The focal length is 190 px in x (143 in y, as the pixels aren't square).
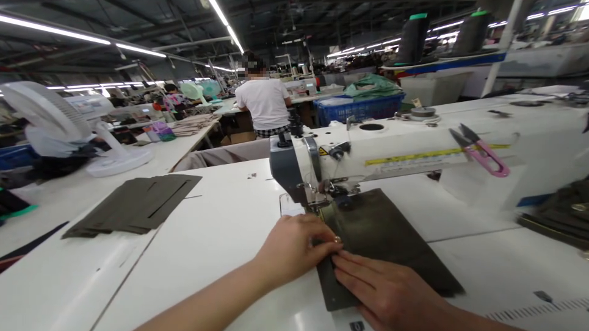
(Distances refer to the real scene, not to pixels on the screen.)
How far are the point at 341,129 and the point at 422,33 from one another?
1.314 feet

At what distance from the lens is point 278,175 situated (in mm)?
243

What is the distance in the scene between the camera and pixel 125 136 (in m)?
1.248

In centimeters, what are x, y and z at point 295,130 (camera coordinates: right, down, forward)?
(0.1, -6.2, 24.6)

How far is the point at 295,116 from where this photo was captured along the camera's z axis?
23.7 centimetres

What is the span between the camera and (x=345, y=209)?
37.4 centimetres

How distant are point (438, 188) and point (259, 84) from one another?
131.9 cm

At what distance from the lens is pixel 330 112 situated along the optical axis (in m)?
1.419

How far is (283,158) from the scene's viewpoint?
0.232 meters

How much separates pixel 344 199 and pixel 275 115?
130.3 centimetres

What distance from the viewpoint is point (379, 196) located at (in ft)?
1.258

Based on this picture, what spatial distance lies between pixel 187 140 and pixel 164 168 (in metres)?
0.421

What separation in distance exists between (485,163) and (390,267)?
196mm

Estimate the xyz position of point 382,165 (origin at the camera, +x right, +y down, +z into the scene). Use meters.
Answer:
(0.110, 0.000, 0.244)

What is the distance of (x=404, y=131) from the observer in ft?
0.741

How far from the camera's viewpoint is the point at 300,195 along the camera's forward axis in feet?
0.926

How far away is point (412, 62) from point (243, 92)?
1243mm

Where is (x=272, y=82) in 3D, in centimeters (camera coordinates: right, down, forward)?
(-15.9, -79.7, 128.1)
